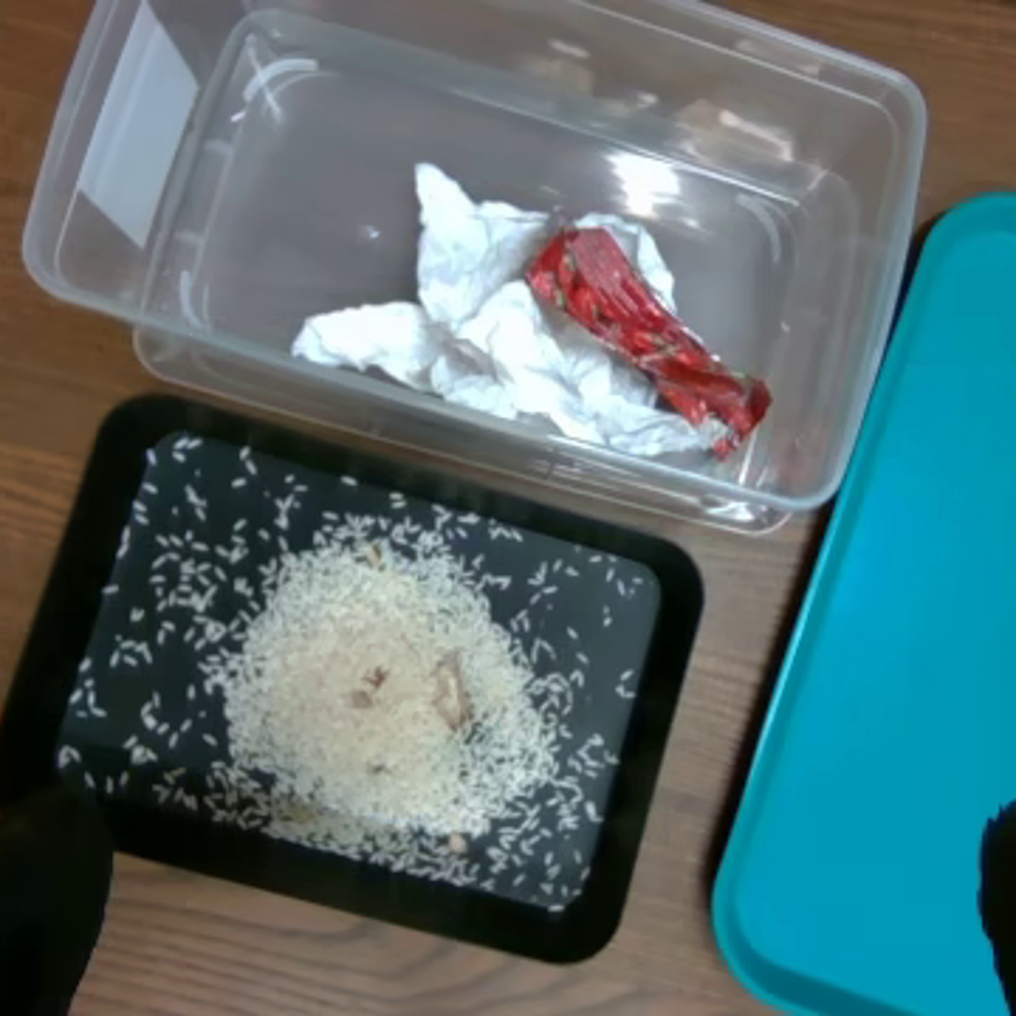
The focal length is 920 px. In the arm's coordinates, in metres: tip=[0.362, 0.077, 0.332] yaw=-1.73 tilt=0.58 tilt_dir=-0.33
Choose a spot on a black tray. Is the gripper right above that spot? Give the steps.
Black tray: pixel (506, 921)
Going straight down, the gripper lands at: (468, 662)
Offset right in the picture ≈ 0.019 m
Offset up in the picture ≈ -0.117 m
Picture right, in the arm's axes = (cos(yaw), sin(yaw)) = (cos(-1.73), sin(-1.73)) = (-0.159, -0.987)
Picture up, in the arm's axes = (-sin(yaw), cos(yaw)) = (0.987, -0.159)
Move = offset right * picture right + offset up * picture up = 0.019 * (-0.159, -0.987) + (-0.117) * (0.987, -0.159) = (-0.119, 0.000) m
New position = tip + move = (0.362, 0.077) + (-0.119, 0.000) = (0.243, 0.077) m
Distance to move = sqrt((-0.119)^2 + 0.000^2) = 0.119 m
Lined up (within 0.02 m)? 0.119 >= 0.02, so no
